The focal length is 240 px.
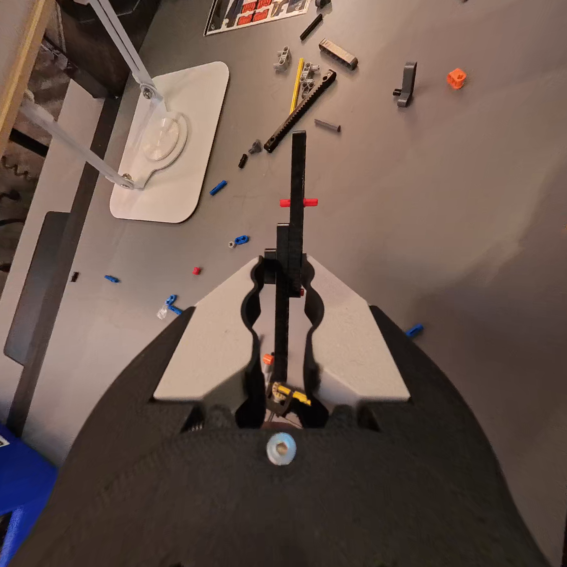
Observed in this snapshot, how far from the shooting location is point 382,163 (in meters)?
0.22

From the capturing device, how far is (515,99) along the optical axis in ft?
0.62

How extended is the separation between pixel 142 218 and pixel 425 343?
0.36 metres

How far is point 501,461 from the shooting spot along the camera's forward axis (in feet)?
0.52

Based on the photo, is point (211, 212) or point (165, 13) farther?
point (165, 13)

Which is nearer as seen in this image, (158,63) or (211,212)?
(211,212)

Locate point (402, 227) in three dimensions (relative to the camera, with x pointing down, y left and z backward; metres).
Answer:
(-0.048, -0.103, -0.206)

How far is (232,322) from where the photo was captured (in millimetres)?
86

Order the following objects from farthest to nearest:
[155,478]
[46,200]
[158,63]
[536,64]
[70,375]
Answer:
1. [46,200]
2. [158,63]
3. [70,375]
4. [536,64]
5. [155,478]

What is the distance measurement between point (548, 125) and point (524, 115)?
0.02 m

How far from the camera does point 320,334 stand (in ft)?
0.27

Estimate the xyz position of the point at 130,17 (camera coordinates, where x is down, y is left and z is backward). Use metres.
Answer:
(-0.415, 0.240, -0.372)

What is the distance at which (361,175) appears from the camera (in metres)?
0.23

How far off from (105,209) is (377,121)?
39.0cm

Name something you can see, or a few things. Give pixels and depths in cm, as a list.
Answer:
- grey table (429,214): 20.0 cm
- short grey axle (327,125): 24.3 cm
- black beam assembly (297,196): 14.6 cm
- orange connector (456,78): 20.1 cm
- yellow axle (296,85): 26.4 cm
- black toothed rack (299,112): 25.5 cm

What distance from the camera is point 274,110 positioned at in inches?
10.87

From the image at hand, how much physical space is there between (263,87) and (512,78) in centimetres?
24.1

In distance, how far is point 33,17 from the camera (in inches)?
6.83
